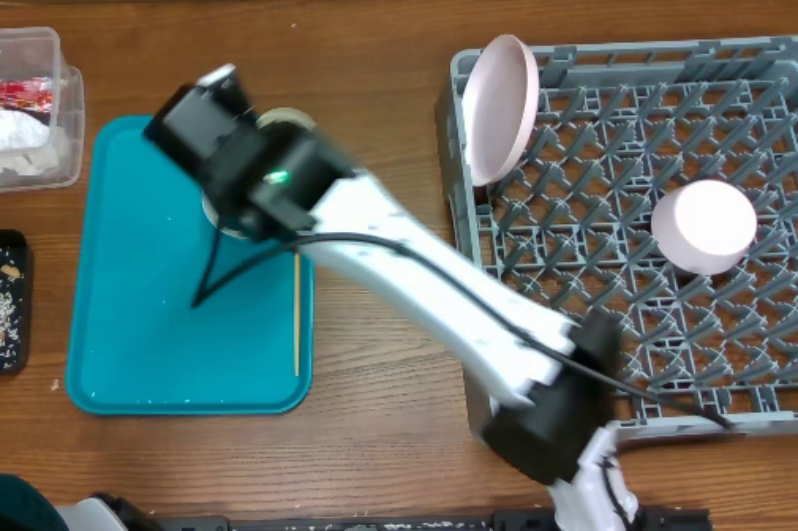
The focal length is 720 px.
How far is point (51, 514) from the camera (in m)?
0.48
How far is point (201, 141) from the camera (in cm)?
53.7
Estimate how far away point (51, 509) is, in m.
0.48
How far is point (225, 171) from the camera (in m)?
0.54
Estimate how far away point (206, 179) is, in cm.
56.2
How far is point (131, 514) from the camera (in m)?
0.70
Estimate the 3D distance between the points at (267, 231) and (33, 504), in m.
0.23
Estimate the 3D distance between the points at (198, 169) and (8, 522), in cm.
27.7
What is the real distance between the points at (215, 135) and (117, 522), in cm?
38.5
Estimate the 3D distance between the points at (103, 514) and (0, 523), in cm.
27.1
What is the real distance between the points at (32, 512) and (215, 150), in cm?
27.4
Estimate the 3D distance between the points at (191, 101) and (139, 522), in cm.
42.1
